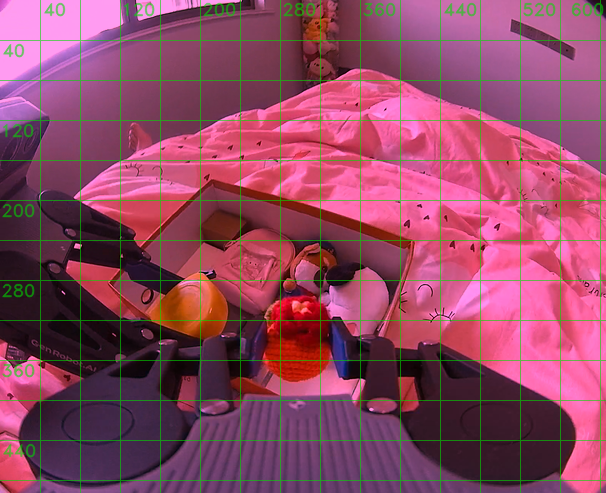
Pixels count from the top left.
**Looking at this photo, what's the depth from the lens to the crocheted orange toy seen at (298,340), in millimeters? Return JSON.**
{"estimate_mm": 126}

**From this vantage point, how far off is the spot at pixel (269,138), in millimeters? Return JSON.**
{"estimate_mm": 645}

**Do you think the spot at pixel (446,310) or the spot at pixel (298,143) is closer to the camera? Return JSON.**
{"estimate": "spot at pixel (446,310)"}

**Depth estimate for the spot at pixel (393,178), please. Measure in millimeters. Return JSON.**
{"estimate_mm": 562}

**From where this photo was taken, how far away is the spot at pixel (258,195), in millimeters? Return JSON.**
{"estimate_mm": 379}

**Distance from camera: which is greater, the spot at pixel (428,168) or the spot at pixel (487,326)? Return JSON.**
{"estimate": "spot at pixel (428,168)"}

